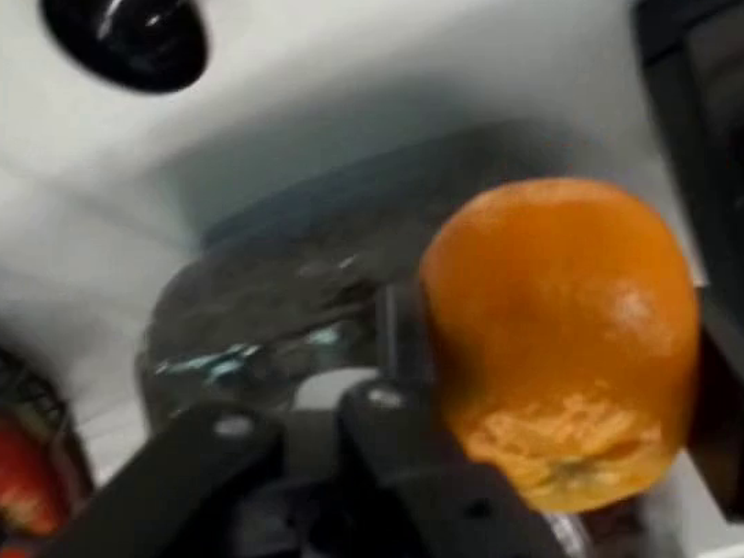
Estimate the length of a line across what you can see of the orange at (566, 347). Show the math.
True span ~ 5.1 cm
Edges: (544, 180), (588, 509)
Span in the image = sqrt((588 - 544)**2 + (509 - 180)**2) = 332 px
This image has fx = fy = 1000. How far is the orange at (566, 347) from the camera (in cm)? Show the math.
Depth = focal length * true span / span in the image = 1000 * 5.1 / 332 = 15.4 cm
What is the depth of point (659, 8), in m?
0.297
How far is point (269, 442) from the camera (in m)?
0.116
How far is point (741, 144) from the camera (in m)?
0.262
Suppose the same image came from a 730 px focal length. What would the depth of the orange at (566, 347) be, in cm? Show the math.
Depth = focal length * true span / span in the image = 730 * 5.1 / 332 = 11.2 cm
